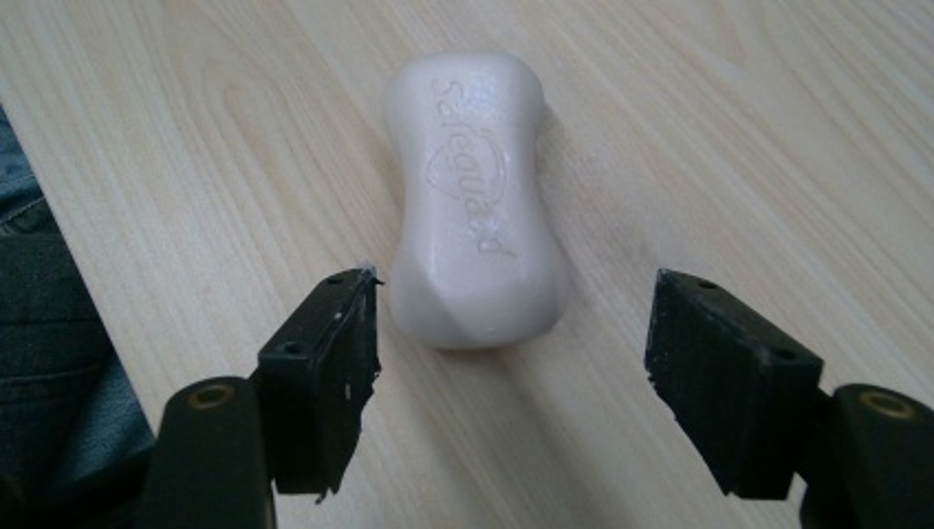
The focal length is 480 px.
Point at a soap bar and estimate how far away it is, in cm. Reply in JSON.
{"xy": [479, 272], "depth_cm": 12.7}
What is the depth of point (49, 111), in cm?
17.2
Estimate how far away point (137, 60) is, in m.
0.177
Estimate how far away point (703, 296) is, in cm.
8.3
